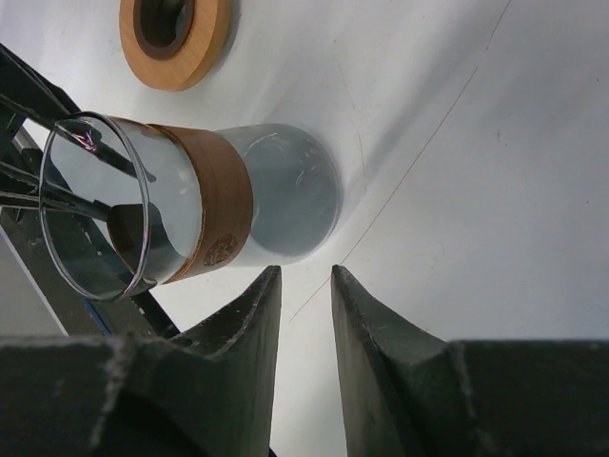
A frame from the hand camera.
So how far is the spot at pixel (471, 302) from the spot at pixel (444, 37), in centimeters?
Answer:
13.8 cm
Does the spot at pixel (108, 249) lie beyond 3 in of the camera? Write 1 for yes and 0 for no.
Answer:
1
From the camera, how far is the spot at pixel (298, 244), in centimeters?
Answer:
Roughly 22.6 cm from the viewpoint.
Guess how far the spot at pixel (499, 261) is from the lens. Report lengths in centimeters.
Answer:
I'd estimate 18.8 cm.
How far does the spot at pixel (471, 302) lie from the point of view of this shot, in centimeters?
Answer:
19.7 cm or so.
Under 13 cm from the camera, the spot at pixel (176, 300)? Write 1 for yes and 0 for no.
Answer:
0
